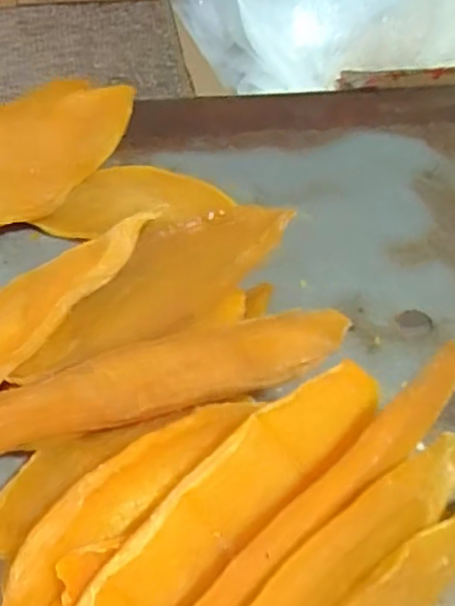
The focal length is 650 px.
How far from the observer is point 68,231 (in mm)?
318

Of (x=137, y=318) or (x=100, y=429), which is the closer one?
(x=100, y=429)

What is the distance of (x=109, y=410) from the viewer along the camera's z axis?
0.787ft

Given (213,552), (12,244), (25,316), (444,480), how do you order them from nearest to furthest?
(213,552)
(444,480)
(25,316)
(12,244)

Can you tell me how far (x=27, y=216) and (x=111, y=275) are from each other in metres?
0.059

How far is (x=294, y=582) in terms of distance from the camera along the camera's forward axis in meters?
0.194

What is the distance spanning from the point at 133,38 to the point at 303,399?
1.727 meters

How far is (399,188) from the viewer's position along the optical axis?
1.197ft

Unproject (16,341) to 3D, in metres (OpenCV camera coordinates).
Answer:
(-0.086, 0.016, 0.260)

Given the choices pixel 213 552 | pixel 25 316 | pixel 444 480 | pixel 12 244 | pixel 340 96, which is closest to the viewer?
pixel 213 552

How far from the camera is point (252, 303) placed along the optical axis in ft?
0.981

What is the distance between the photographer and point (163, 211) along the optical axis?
1.029 feet

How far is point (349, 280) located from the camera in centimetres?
32.8

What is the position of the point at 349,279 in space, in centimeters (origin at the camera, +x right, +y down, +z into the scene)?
(6.0, -1.2, 32.9)

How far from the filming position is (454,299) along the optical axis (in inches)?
12.89

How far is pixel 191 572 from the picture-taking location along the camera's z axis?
0.204 meters

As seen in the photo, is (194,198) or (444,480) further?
(194,198)

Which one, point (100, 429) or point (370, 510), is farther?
point (100, 429)

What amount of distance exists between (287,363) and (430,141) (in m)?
0.198

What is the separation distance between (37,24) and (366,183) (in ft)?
5.304

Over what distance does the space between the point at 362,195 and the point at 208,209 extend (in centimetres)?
9.2

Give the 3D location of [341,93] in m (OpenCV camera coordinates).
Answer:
(0.068, -0.126, 0.400)

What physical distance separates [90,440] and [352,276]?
0.155 metres
